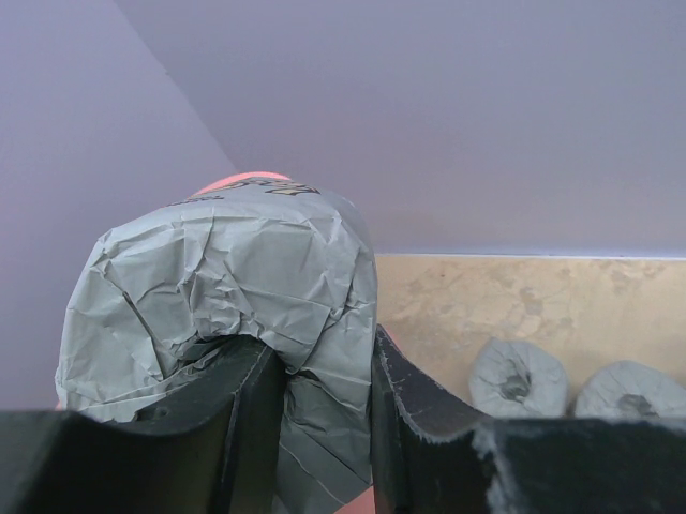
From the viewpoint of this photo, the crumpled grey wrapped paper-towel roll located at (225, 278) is 11 centimeters away.
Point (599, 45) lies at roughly 39 centimeters from the camera.
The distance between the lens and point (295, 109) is 54 centimeters.
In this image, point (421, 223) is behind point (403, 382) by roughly 59 centimeters.
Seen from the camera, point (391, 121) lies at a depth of 52 centimeters.
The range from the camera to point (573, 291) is 60 centimeters.
